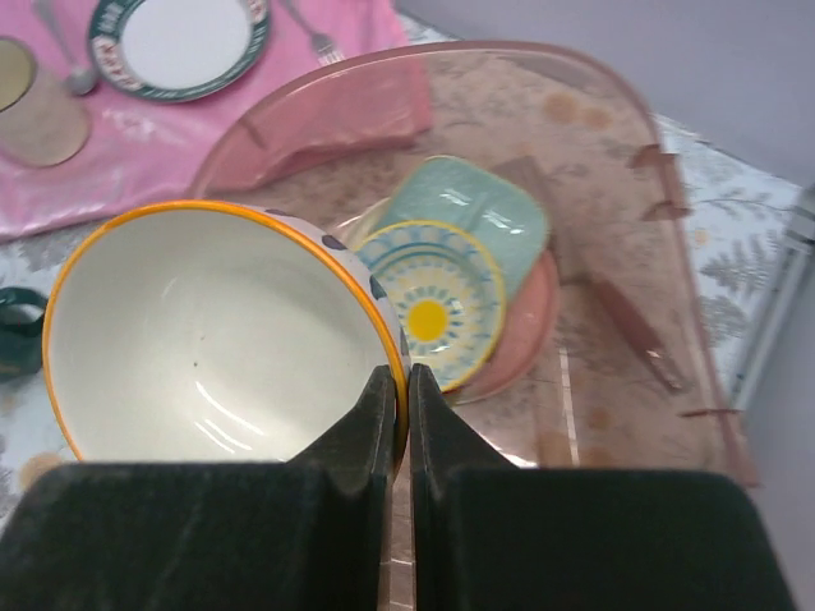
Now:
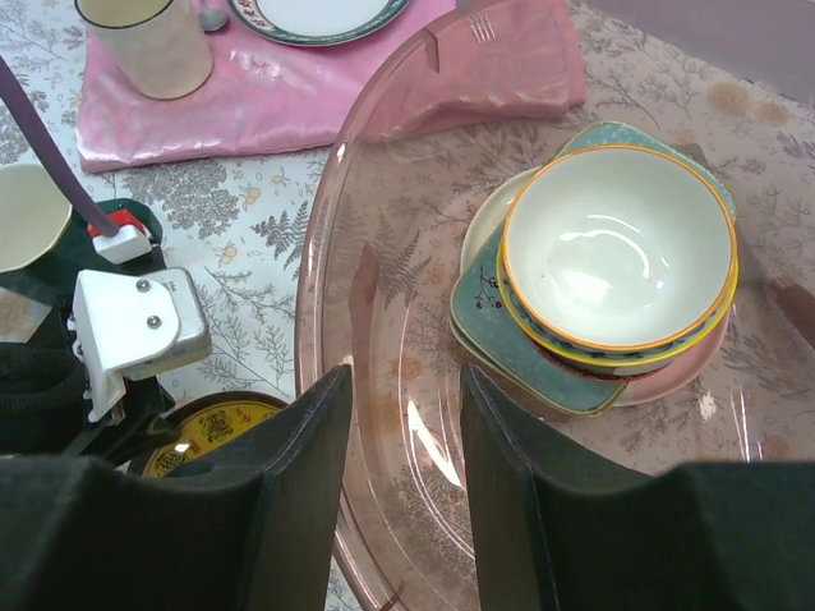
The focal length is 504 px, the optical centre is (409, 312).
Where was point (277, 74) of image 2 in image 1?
[150, 131]
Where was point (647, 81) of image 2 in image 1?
[487, 99]
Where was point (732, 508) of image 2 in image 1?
on the gripper
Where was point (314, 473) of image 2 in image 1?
on the gripper
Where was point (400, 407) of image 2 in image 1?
hidden
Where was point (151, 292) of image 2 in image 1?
moved
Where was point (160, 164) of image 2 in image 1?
[52, 230]
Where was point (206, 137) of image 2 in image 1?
[89, 202]
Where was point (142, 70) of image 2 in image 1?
[17, 146]
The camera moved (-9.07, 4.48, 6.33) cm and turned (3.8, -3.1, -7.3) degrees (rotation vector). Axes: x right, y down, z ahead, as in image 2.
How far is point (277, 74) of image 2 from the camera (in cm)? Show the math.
In image 1: (150, 131)
Lens distortion: small
Without the rotation = (150, 131) rotated by (-3.8, 3.1, 7.3) degrees = (210, 144)
Parallax in y = 144 - 74 = 70 px
Pixels from centre = 144 - 312 = -168 px
Depth = (focal length × move down - pixels from centre × move ahead) / parallax = (504 × 4.48 - (-168) × 6.33) / 70 = (2257.92 - (-1063.44)) / 70 = 3321.36 / 70 = 47.4 cm
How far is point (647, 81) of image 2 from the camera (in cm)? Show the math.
In image 1: (487, 99)
Lens distortion: small
Without the rotation = (487, 99) rotated by (-3.8, 3.1, 7.3) degrees = (537, 148)
Parallax in x = 537 - 647 = -110 px
Pixels from centre = 537 - 409 = 128 px
Depth = (focal length × move right - pixels from centre × move ahead) / parallax = (504 × (-9.07) - 128 × 6.33) / (-110) = (-4571.28 - 810.24) / (-110) = -5381.52 / (-110) = 48.9 cm
